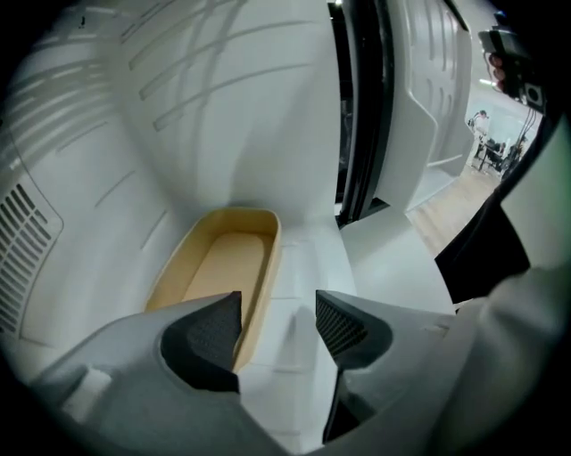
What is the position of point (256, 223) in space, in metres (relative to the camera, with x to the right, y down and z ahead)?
(-0.036, -0.002, 0.169)

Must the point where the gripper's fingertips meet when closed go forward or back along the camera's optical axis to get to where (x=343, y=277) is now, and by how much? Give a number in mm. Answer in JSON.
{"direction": "forward", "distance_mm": 30}

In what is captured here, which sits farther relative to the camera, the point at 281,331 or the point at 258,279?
the point at 258,279

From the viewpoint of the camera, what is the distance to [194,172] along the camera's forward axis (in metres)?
0.136

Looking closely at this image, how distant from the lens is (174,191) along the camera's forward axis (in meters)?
0.146

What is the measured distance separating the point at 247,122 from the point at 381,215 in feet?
0.935

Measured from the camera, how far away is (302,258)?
16.0cm

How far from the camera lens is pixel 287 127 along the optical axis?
111 millimetres

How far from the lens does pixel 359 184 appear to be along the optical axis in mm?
167

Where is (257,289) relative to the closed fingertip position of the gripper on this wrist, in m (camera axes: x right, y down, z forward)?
(-0.036, 0.013, 0.020)

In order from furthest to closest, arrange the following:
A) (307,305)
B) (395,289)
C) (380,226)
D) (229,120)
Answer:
(380,226)
(395,289)
(307,305)
(229,120)

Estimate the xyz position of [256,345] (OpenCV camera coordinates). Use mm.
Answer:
(-26, 113, 101)

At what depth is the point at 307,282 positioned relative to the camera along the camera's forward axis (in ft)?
0.460

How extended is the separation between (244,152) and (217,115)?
0.151ft

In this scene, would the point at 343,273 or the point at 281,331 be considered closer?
the point at 281,331

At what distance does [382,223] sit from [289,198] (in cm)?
20.0

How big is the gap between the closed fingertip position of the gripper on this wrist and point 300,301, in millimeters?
32

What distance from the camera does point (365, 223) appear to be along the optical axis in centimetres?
24.1

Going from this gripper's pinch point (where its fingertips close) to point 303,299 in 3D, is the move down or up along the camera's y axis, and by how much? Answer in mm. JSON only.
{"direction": "down", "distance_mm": 24}

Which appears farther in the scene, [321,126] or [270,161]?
[270,161]

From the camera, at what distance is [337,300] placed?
8.8 centimetres

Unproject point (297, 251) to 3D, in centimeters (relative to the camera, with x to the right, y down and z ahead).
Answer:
(1.6, 3.2, 16.6)

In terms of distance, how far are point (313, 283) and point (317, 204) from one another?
0.337ft

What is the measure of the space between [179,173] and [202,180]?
3.1 cm

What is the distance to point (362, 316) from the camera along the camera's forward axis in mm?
61

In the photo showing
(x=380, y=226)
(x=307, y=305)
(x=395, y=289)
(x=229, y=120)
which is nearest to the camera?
(x=229, y=120)

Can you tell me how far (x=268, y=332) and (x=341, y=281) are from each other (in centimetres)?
9.2
